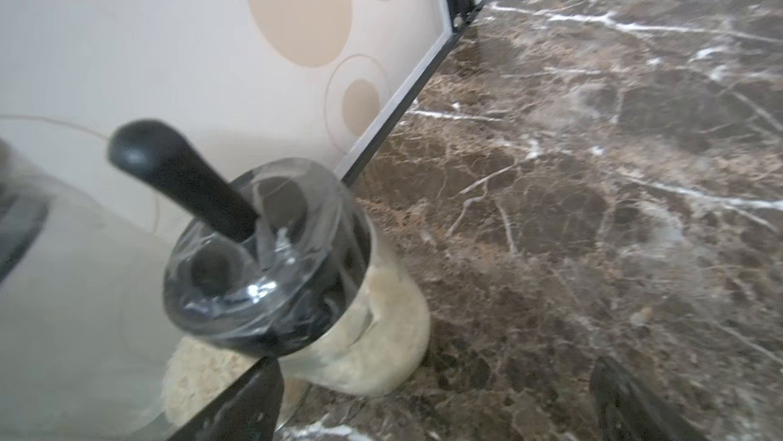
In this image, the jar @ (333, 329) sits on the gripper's left.
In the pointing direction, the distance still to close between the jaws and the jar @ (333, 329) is 1.0 cm.
